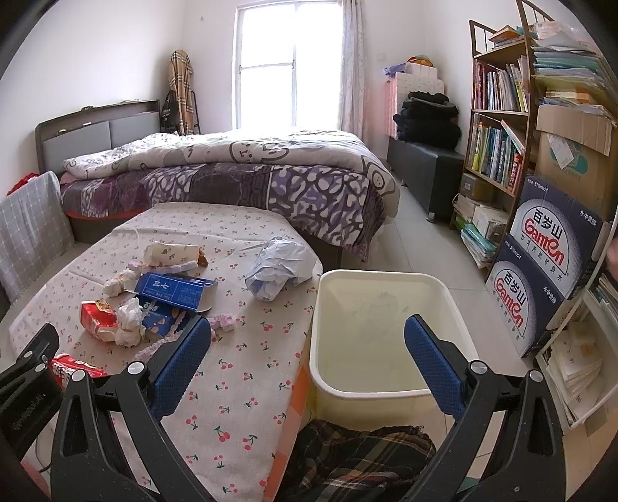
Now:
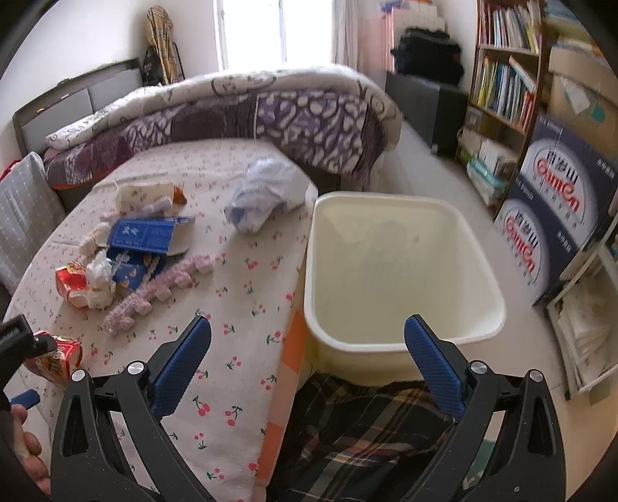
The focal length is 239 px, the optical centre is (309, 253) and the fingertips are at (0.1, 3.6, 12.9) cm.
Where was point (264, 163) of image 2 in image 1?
[280, 242]
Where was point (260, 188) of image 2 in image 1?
[277, 266]
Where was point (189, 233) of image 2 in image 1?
[213, 294]
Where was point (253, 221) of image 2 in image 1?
[270, 292]
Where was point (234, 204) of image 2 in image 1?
[255, 277]
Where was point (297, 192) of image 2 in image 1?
[306, 269]
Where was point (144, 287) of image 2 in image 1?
[172, 335]
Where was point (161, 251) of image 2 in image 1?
[190, 308]
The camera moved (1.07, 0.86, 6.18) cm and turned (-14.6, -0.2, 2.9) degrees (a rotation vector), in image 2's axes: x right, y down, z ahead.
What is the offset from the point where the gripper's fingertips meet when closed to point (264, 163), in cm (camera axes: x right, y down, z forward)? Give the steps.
Match in image 1: (280, 242)
Lens distortion: too large to triangulate
Estimated depth: about 27.0 cm
Right of the camera: about -5.4 cm
Down from the camera: about -10.8 cm
From the fingertips = (right, down, depth) - fingertips = (-5.4, -10.8, 27.0) - (0.1, 3.6, 12.9) = (-5.5, -14.4, 14.1) cm
Is that point where the fingertips would close? no
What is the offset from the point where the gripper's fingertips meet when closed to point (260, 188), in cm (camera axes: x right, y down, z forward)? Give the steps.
Match in image 1: (277, 266)
Lens distortion: too large to triangulate
Estimated depth: about 25.1 cm
Right of the camera: about -5.3 cm
Down from the camera: about -7.0 cm
From the fingertips = (right, down, depth) - fingertips = (-5.3, -7.0, 25.1) - (0.1, 3.6, 12.9) = (-5.4, -10.6, 12.2) cm
Is that point where the fingertips would close? no
